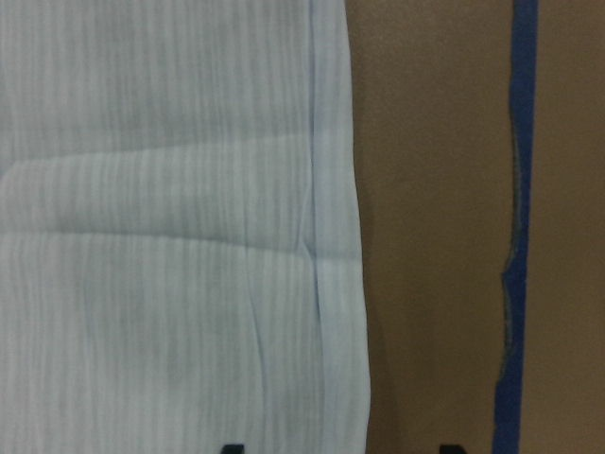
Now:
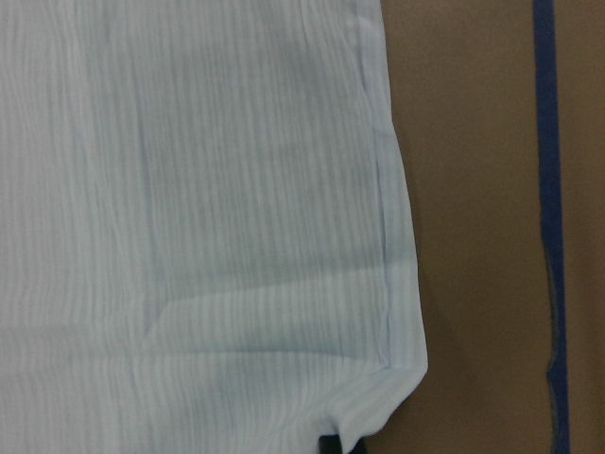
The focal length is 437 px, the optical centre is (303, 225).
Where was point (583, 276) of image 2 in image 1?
[555, 159]
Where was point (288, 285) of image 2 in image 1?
[183, 148]
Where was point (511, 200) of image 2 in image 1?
[476, 60]
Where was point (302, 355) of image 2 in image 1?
[193, 239]
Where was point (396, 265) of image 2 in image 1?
[327, 132]
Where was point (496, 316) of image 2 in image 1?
[447, 203]
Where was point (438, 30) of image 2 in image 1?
out of view
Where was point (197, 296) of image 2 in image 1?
[56, 156]
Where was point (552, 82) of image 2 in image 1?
out of view
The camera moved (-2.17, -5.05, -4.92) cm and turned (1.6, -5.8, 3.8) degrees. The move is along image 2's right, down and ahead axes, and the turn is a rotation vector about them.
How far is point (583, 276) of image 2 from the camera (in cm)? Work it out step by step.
Same point in image 1: (555, 159)
Lens distortion: small
Without the rotation = (555, 159) rotated by (-1.6, 5.8, -3.8) degrees = (611, 148)
Disparity in y = 148 − 276 = -128 px
Pixels from centre = 148 − 225 = -77 px
Depth = (focal length × move down − pixels from centre × move ahead) ÷ disparity = (437 × (-5.05) − (-77) × (-4.92)) ÷ (-128) = (-2206.85 − 378.84) ÷ (-128) = -2585.69 ÷ (-128) = 20.2 cm
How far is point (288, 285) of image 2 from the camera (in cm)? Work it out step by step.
Same point in image 1: (183, 148)
Lens distortion: small
Without the rotation = (183, 148) rotated by (-1.6, 5.8, -3.8) degrees = (226, 169)
Disparity in y = 169 − 285 = -116 px
Pixels from centre = 169 − 225 = -56 px
Depth = (focal length × move down − pixels from centre × move ahead) ÷ disparity = (437 × (-5.05) − (-56) × (-4.92)) ÷ (-116) = (-2206.85 − 275.52) ÷ (-116) = -2482.37 ÷ (-116) = 21.4 cm
